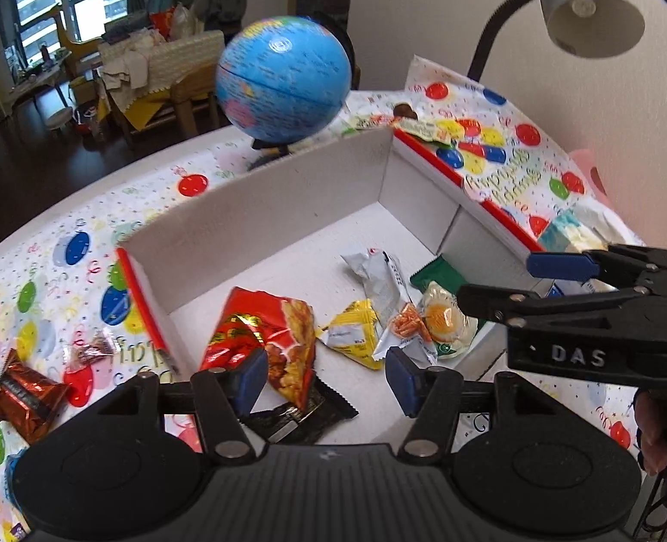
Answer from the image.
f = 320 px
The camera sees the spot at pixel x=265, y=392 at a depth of 251 mm.
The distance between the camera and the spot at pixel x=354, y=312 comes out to 254 mm.
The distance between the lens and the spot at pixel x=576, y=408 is 256 mm.
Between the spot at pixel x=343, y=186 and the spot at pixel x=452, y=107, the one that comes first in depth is the spot at pixel x=343, y=186.
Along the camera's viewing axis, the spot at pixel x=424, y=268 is 325 mm out.
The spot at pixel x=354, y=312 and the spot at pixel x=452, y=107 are 452 mm apart.
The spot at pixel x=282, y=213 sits 299 mm from the camera.
